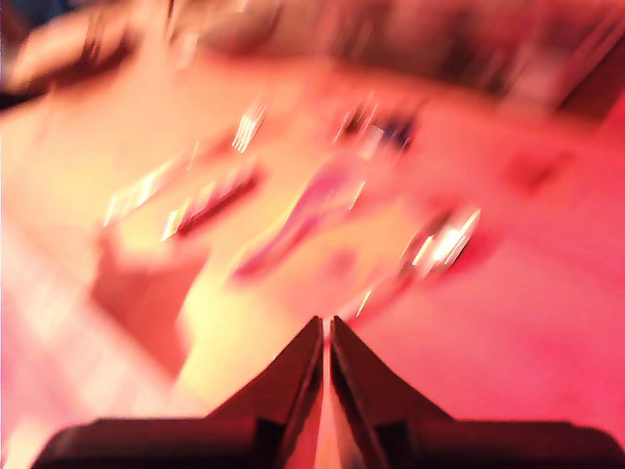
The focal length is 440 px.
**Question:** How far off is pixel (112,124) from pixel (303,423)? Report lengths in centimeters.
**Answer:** 61.3 centimeters

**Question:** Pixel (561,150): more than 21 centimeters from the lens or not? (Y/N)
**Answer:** Y

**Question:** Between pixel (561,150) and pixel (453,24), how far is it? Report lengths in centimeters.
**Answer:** 15.7 centimeters

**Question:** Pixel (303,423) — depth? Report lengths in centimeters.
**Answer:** 8.9 centimeters

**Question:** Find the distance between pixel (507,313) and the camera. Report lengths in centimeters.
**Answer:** 31.3 centimeters

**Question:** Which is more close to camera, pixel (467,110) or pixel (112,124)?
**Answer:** pixel (467,110)

